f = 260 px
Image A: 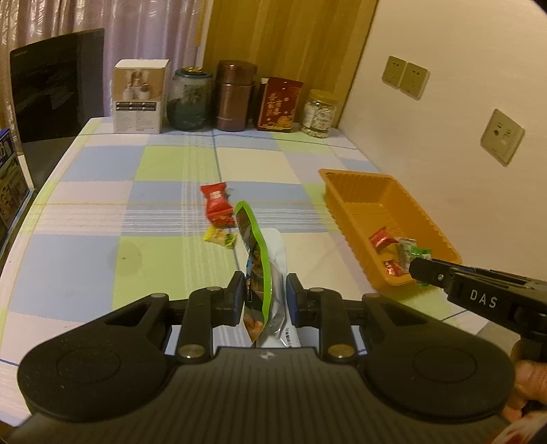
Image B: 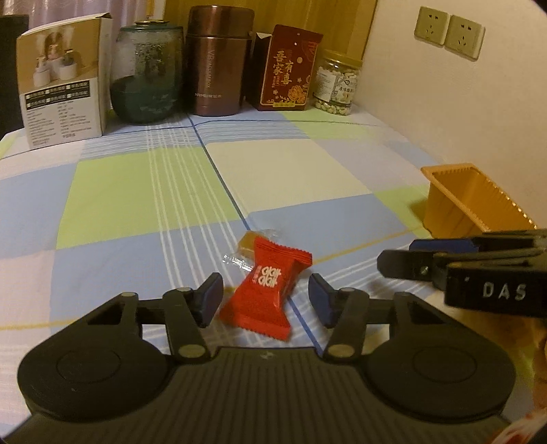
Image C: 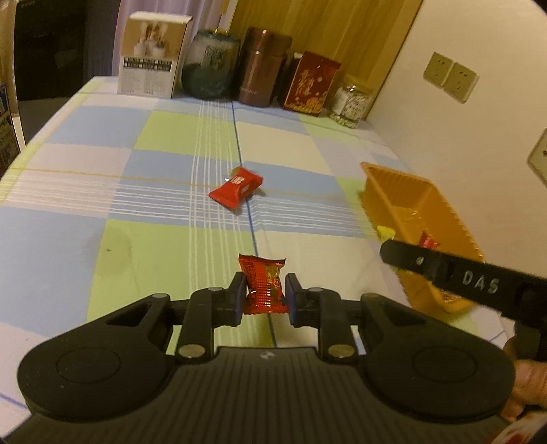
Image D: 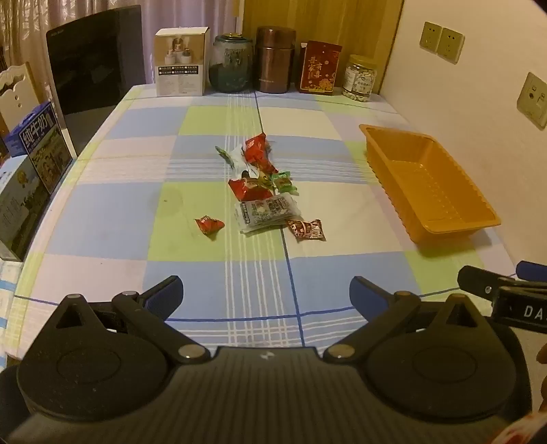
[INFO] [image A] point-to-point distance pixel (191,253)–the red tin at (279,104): 20.3 inches
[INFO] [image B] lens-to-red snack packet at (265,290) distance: 6.3 inches
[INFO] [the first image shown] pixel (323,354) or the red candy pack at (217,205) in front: pixel (323,354)
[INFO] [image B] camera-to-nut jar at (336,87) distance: 19.0 inches
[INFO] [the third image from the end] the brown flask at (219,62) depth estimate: 13.8 inches
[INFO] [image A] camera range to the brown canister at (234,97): 24.9 inches
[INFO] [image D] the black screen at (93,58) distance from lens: 23.7 inches
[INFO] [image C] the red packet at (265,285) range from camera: 5.8 inches
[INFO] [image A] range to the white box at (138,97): 20.7 inches
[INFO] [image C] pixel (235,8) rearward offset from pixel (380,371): 16.7 inches
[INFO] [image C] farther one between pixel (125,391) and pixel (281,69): pixel (281,69)
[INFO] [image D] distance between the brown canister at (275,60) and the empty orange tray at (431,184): 20.0 inches
